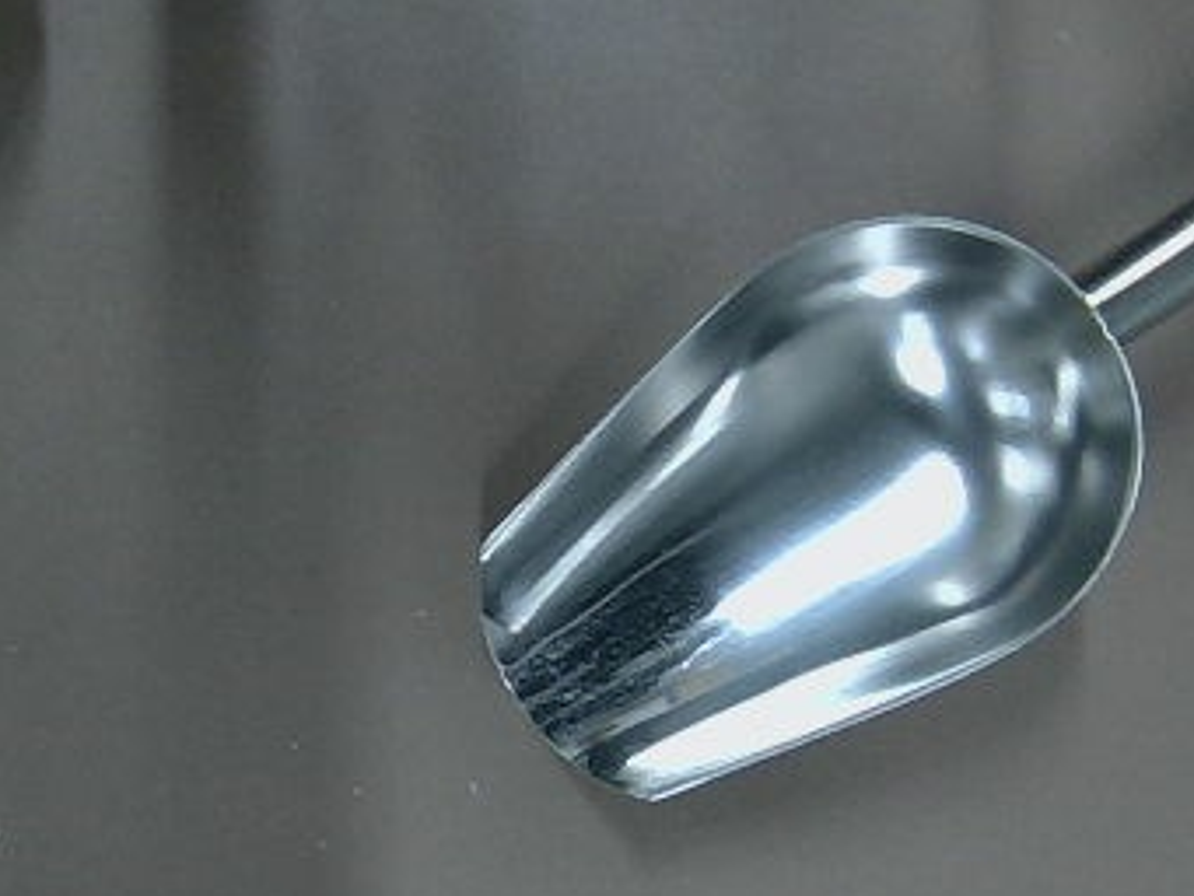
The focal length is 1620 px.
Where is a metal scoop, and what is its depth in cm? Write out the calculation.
Position in the image: (863, 488)
Opposite edges: (879, 221), (1129, 505)
Apparent span = sqrt((1129 - 879)**2 + (505 - 221)**2) = 378 px
Real span ~ 8.0 cm
Distance = focal length * real span / apparent span = 1620 * 8.0 / 378 = 34.3 cm
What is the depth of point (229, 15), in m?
0.397
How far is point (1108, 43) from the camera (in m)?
0.384
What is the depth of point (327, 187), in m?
0.393
